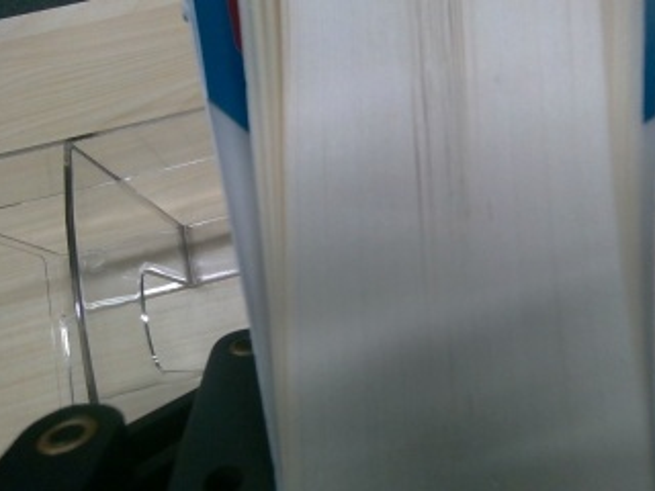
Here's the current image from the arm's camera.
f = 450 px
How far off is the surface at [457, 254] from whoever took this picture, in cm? Depth: 5.6 centimetres.
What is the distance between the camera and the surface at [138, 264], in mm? Maybe 302 millimetres.
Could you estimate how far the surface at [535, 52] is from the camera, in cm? The surface at [535, 52] sits about 5.5 centimetres away.
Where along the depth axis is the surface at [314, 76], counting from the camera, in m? The surface at [314, 76] sits about 0.057 metres away.
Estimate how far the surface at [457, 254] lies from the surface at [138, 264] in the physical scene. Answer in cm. About 28.3 centimetres.
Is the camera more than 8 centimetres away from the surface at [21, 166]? yep
